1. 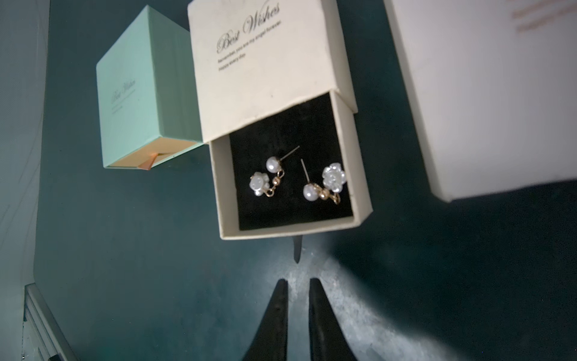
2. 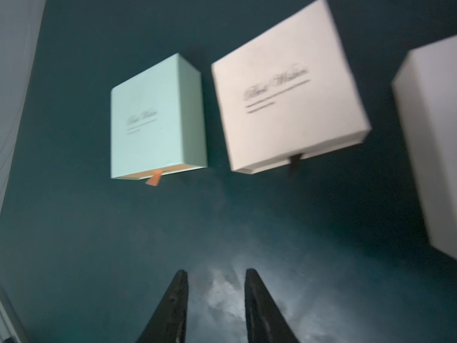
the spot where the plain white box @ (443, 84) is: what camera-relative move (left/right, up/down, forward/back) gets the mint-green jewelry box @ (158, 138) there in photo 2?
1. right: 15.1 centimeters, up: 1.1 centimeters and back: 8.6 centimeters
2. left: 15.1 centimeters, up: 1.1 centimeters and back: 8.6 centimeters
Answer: 1
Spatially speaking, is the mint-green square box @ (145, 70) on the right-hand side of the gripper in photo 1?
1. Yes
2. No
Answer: 2
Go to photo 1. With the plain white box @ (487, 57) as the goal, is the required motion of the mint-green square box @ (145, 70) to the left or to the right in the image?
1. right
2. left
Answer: 1
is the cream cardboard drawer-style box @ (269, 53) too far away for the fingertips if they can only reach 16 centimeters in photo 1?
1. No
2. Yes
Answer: 1
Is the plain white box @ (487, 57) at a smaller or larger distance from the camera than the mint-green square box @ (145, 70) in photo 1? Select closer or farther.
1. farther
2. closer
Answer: 2
